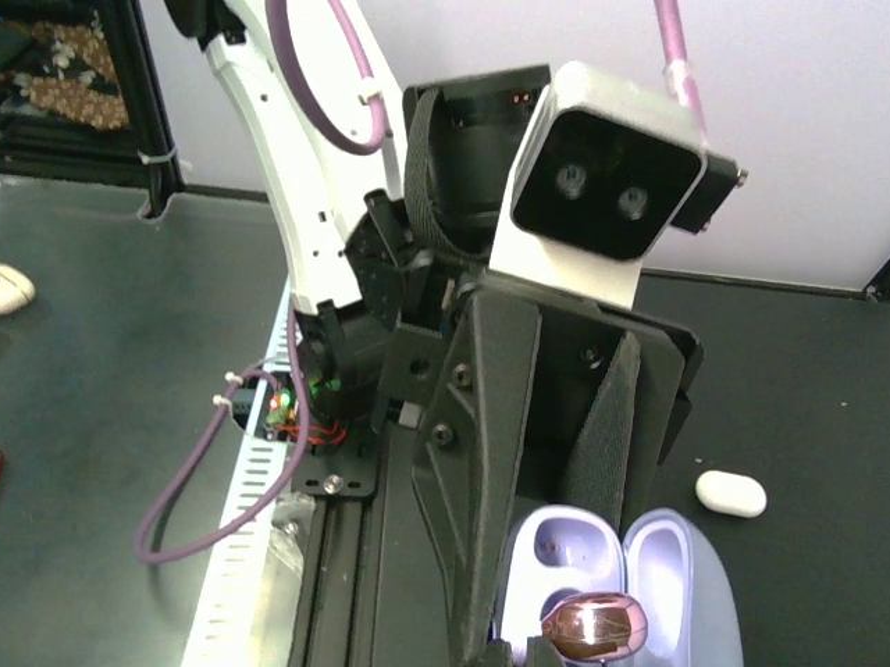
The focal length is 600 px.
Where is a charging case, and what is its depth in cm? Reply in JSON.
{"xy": [676, 577], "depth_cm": 12.3}
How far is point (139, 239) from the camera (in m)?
0.664
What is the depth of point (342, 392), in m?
0.478
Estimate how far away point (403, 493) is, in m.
0.523
